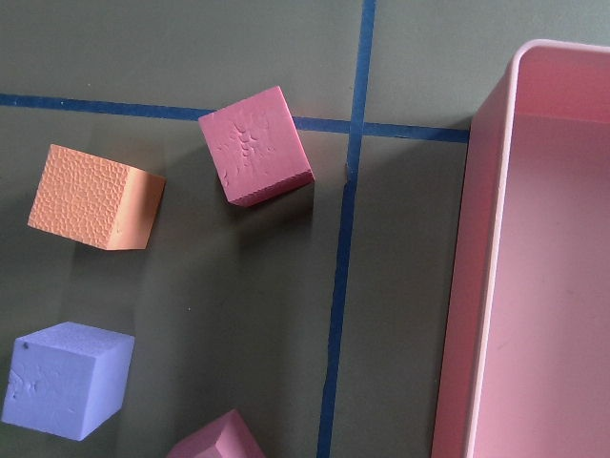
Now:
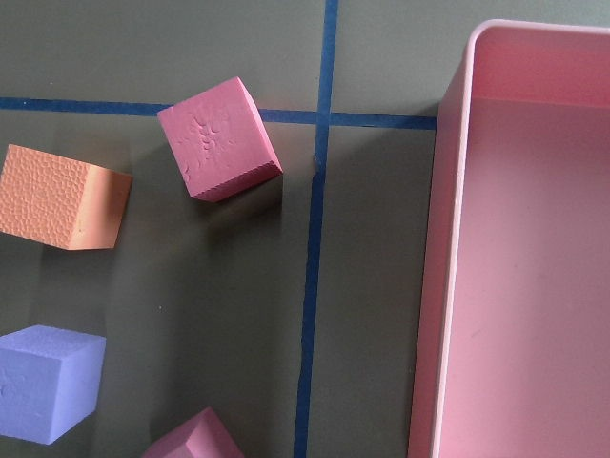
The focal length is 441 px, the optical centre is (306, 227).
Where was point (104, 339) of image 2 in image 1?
[133, 338]
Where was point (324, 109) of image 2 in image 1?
[357, 119]
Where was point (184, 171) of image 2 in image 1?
[223, 176]
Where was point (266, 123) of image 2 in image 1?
[299, 131]
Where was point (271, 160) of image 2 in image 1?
[308, 169]
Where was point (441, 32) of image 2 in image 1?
[476, 47]
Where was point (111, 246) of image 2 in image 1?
[144, 247]
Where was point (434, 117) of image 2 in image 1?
[466, 131]
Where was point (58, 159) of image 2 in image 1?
[99, 161]
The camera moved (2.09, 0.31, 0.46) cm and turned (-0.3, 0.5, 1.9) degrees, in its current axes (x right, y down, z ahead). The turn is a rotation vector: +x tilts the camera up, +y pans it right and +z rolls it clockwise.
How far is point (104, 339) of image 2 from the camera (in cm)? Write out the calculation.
Same point in image 1: (133, 338)
Lens distortion: small
Without the rotation = (133, 338) rotated by (0.3, -0.5, -1.9) degrees = (133, 342)
Disparity in x = 133 - 104 = 29 px
Pixels from centre = 133 - 306 = -173 px
Depth = (focal length × move right - pixels from centre × move ahead) / disparity = (441 × 2.09 - (-173) × 0.46) / 29 = (921.69 - (-79.58)) / 29 = 1001.27 / 29 = 34.5 cm
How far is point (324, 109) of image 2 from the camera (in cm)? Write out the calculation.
Same point in image 1: (357, 119)
Lens distortion: small
Without the rotation = (357, 119) rotated by (0.3, -0.5, -1.9) degrees = (350, 115)
Disparity in x = 350 - 324 = 26 px
Pixels from centre = 350 - 306 = 44 px
Depth = (focal length × move right - pixels from centre × move ahead) / disparity = (441 × 2.09 - 44 × 0.46) / 26 = (921.69 - 20.24) / 26 = 901.45 / 26 = 34.7 cm
